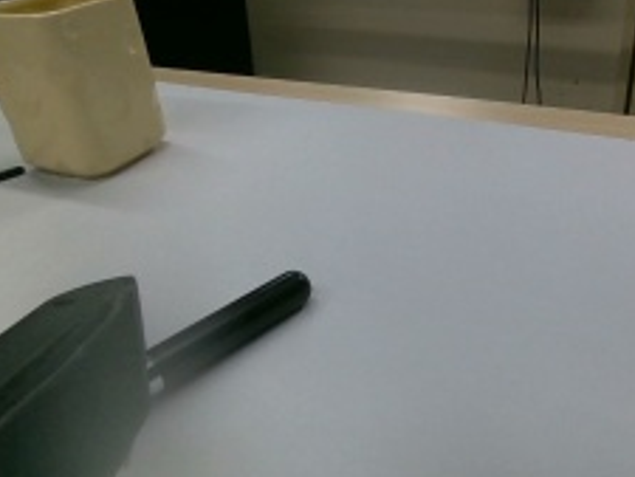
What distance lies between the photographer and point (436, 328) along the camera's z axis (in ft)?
0.83

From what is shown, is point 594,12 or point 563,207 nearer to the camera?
point 563,207

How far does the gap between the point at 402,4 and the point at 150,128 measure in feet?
4.00

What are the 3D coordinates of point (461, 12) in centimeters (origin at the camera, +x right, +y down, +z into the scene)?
(34.7, -54.0, 144.9)

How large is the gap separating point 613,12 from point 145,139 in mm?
1211

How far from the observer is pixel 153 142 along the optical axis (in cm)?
46.0

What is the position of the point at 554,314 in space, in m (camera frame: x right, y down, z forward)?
(0.101, 0.032, 0.250)

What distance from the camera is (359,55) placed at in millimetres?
1641

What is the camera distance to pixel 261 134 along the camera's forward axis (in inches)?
18.65

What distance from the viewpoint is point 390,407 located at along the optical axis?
22.1 centimetres

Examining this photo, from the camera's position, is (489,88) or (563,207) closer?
(563,207)

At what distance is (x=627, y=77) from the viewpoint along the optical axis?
1.33 metres

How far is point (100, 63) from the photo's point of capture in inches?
16.15

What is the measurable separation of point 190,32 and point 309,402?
1.22 metres

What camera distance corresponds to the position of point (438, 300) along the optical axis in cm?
27.1

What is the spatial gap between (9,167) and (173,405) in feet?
1.03

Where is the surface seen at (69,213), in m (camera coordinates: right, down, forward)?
(-0.150, -0.015, 0.395)

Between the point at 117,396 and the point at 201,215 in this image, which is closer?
the point at 117,396

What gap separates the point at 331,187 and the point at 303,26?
4.637 ft

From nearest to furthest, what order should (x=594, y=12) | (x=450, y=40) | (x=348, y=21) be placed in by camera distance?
(x=594, y=12)
(x=450, y=40)
(x=348, y=21)

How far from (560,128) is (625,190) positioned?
150 millimetres

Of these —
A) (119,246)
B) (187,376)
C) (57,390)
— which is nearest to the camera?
(57,390)

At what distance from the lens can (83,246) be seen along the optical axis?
357mm
